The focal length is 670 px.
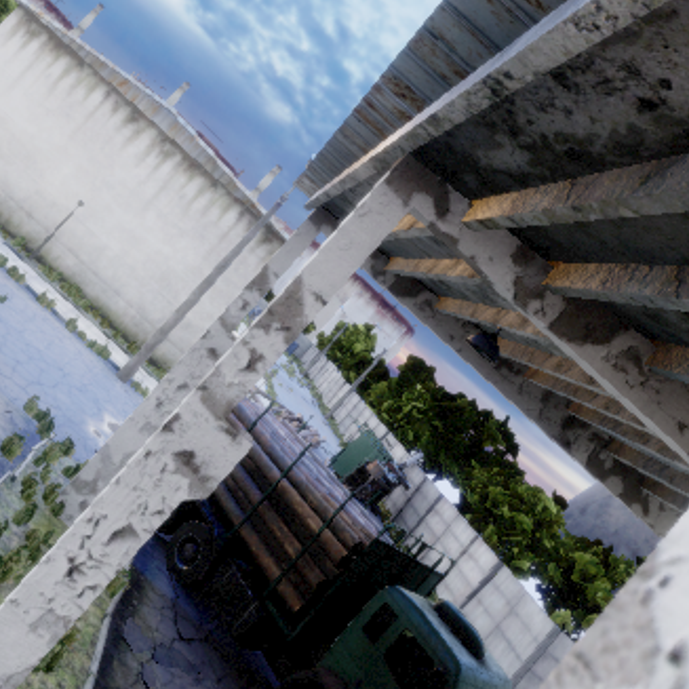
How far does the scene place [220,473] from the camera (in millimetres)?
6577

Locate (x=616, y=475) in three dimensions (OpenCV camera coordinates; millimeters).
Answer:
(5303, 2408, 15004)

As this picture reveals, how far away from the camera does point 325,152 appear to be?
30.1 ft

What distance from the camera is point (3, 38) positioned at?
2629cm

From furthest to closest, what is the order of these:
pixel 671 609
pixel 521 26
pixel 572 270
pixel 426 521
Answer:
pixel 426 521, pixel 572 270, pixel 521 26, pixel 671 609

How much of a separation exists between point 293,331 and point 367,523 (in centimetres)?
1007

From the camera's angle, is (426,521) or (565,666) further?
(426,521)

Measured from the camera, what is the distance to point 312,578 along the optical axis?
44.2 ft

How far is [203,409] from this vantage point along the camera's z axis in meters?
6.47

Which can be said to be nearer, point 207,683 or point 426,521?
point 207,683

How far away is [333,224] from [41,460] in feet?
25.8

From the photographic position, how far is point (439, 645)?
12241 mm

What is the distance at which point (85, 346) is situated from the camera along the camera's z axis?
23642 millimetres

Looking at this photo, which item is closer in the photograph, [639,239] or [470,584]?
[639,239]

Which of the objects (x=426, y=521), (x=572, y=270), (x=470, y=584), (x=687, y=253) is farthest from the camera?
(x=426, y=521)

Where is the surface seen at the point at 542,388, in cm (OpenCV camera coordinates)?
(386, 72, 1452)

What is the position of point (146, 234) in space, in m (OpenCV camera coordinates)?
(-8.81, -4.92, 28.54)

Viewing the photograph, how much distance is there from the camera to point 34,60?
87.4 ft

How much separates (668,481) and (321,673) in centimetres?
683

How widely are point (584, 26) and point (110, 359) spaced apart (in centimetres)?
2380

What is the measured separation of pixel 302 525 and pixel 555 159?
35.2ft

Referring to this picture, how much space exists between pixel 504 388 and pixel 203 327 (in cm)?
1791

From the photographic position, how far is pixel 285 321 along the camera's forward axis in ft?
21.2
